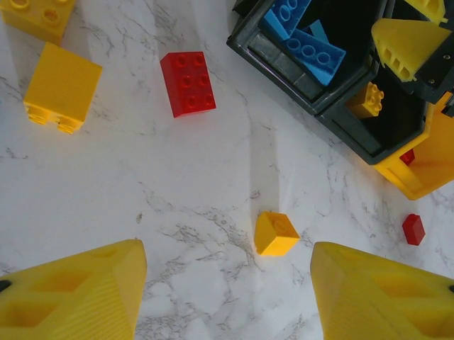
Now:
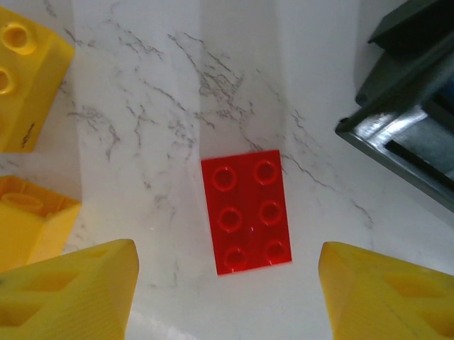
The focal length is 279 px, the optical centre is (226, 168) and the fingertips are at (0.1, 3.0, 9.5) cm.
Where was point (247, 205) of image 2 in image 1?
[193, 75]
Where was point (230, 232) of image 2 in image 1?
[187, 87]
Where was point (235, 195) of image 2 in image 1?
[187, 69]
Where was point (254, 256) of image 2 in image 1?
[199, 101]
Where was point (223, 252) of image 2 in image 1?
[185, 98]
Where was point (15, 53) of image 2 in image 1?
out of view
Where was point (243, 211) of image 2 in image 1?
[192, 78]
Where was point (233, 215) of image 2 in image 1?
[188, 79]
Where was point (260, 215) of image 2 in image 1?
[200, 80]
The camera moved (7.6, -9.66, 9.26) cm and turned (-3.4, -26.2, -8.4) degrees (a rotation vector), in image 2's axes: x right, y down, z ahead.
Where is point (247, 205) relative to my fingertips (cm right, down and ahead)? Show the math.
Same point in image 1: (193, 75)
Lens distortion: small
With the camera's turn undone = (193, 75) rotated by (3.4, 26.2, 8.4) degrees = (342, 55)
Disparity in y = 55 − 205 = -150 px
Pixels from centre = 55 − 168 = -113 px
Depth = (focal length × move down − pixels from centre × move ahead) ÷ disparity = (279 × (-9.66) − (-113) × 9.26) ÷ (-150) = (-2695.14 − (-1046.38)) ÷ (-150) = -1648.76 ÷ (-150) = 11.0 cm
Right of the camera = (x − centre x) × depth ÷ focal length = (247 − 226) × 11.0 ÷ 279 = 0.8 cm
Down from the camera = (y − centre y) × depth ÷ focal length = (205 − 168) × 11.0 ÷ 279 = 1.5 cm
Offset = (right, down, depth) − fingertips = (0.8, 1.5, 11.0) − (0.1, 3.0, 9.5) = (0.7, -1.5, 1.5) cm
Between the fingers? no
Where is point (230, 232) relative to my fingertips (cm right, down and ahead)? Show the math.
Same point in image 1: (187, 87)
Lens distortion: small
With the camera's turn undone = (187, 87) rotated by (3.4, 26.2, 8.4) degrees = (333, 68)
Disparity in y = 68 − 232 = -164 px
Pixels from centre = 68 − 168 = -100 px
Depth = (focal length × move down − pixels from centre × move ahead) ÷ disparity = (279 × (-9.66) − (-100) × 9.26) ÷ (-164) = (-2695.14 − (-926)) ÷ (-164) = -1769.14 ÷ (-164) = 10.8 cm
Right of the camera = (x − centre x) × depth ÷ focal length = (230 − 226) × 10.8 ÷ 279 = 0.2 cm
Down from the camera = (y − centre y) × depth ÷ focal length = (232 − 168) × 10.8 ÷ 279 = 2.5 cm
Offset = (right, down, depth) − fingertips = (0.2, 2.5, 10.8) − (0.1, 3.0, 9.5) = (0.1, -0.5, 1.3) cm
Between the fingers? maybe
